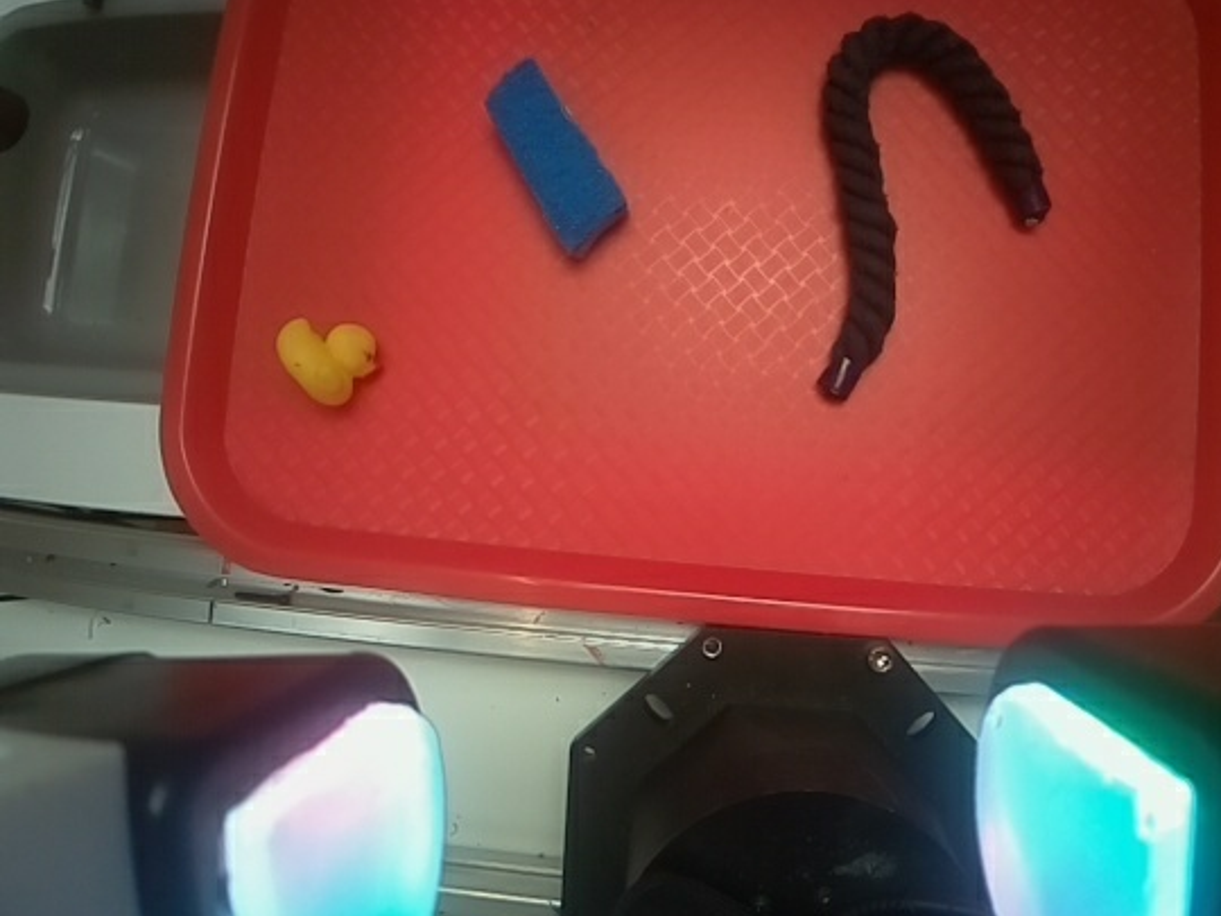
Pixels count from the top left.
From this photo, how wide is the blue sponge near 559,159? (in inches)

1.1 in or so.

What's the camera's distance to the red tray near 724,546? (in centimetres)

I'd say 28.2 cm.

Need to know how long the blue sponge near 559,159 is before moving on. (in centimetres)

Maybe 7.3 cm.

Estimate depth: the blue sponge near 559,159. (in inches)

About 10.6 in.

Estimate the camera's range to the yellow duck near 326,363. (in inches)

10.5 in from the camera.

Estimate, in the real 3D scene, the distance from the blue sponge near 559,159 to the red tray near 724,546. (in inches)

Straight line: 6.1 in.

